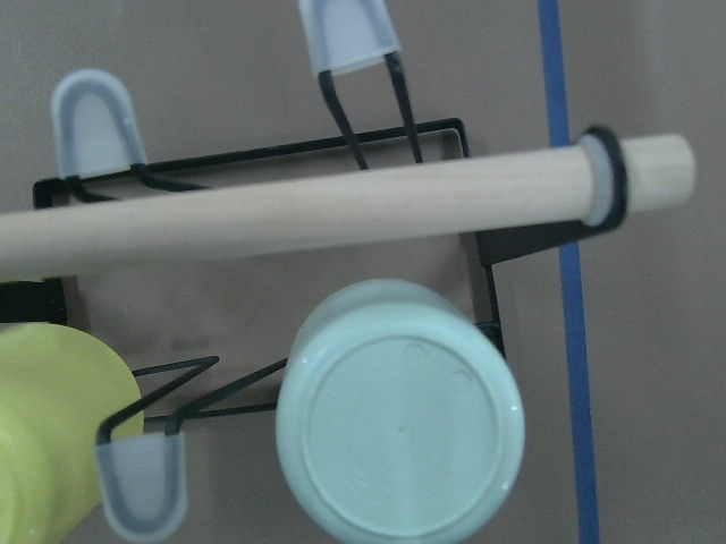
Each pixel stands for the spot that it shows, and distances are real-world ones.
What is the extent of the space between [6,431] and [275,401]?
158 mm

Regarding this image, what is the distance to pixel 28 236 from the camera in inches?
4.04

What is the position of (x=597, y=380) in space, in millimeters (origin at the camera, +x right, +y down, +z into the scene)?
(118, 54, 266)

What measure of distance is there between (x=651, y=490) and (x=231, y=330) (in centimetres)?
22.8

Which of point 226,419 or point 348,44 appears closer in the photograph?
point 348,44

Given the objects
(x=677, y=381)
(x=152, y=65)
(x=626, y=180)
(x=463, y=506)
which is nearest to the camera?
(x=626, y=180)

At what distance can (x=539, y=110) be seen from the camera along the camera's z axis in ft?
0.896

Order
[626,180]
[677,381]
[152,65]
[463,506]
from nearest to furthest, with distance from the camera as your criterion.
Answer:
[626,180], [463,506], [677,381], [152,65]

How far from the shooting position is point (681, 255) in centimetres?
26.5

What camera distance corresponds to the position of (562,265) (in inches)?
10.61

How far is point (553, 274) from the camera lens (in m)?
0.269

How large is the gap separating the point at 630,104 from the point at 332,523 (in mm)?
254

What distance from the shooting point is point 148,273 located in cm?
28.3

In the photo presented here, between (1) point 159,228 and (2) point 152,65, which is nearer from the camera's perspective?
(1) point 159,228

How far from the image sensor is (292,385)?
0.121m

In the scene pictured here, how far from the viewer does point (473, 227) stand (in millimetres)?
101

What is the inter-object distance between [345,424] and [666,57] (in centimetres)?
26.4

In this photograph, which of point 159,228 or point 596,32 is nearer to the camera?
point 159,228

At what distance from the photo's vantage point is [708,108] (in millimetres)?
267

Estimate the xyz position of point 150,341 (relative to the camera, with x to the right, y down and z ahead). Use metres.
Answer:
(-0.113, 0.036, 0.280)

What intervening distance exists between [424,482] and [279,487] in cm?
18.0

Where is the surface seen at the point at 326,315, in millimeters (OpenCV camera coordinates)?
(-9, 11, 135)

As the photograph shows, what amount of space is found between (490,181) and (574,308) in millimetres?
194
